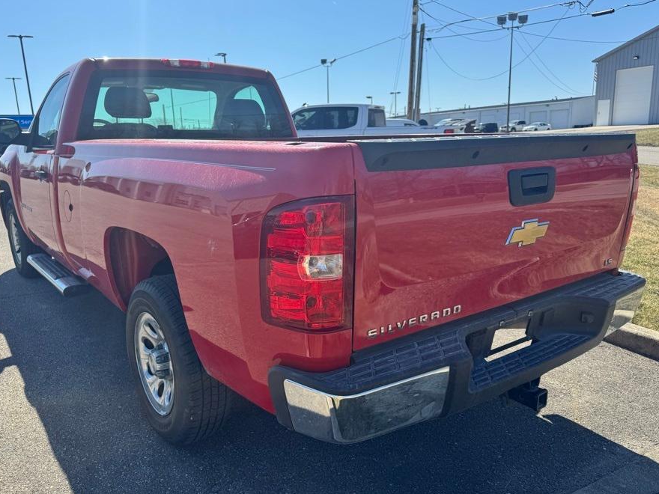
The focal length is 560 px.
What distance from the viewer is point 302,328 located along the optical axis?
196 centimetres

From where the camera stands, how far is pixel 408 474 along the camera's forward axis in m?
2.73

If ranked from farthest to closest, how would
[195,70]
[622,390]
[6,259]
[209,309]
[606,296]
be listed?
[6,259]
[195,70]
[622,390]
[606,296]
[209,309]

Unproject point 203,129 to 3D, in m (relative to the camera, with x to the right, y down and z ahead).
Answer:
(-0.98, -0.91, 4.33)

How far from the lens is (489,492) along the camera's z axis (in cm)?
262

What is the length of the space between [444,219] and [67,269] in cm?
344

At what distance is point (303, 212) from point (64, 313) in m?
3.97

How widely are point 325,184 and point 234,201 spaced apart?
387 millimetres

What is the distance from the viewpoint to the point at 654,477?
2.71 m

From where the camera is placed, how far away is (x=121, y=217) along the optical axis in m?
2.88

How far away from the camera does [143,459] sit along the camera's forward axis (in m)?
2.81

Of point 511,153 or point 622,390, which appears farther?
point 622,390

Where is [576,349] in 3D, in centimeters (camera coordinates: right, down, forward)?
(119, 50, 273)

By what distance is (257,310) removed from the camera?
2.05m

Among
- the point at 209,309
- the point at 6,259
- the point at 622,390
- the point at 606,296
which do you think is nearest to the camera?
the point at 209,309

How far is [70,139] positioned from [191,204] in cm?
212

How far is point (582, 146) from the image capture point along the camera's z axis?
9.01 feet

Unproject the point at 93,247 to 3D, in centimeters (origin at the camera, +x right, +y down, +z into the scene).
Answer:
(-144, 0, 338)

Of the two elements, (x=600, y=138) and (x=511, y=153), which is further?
(x=600, y=138)

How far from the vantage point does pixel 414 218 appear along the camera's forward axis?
2099 millimetres

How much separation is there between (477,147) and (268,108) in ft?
9.02

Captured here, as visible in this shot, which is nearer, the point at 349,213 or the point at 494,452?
the point at 349,213

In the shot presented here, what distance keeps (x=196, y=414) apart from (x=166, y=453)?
397mm
